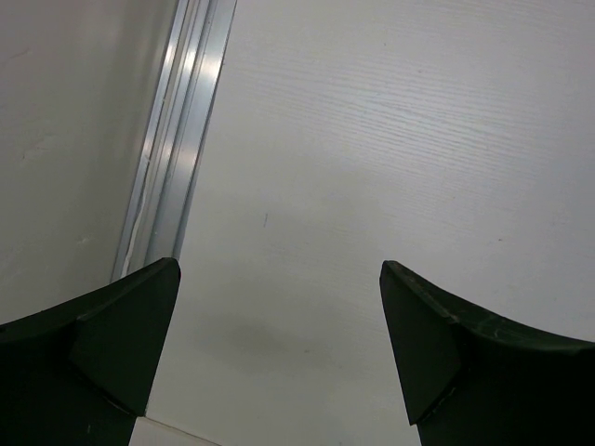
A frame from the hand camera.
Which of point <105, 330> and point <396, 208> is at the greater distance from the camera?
Point <396, 208>
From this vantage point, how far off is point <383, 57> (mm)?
341 mm
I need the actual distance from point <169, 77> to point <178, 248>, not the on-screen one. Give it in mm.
178 mm
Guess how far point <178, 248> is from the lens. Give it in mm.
390 mm
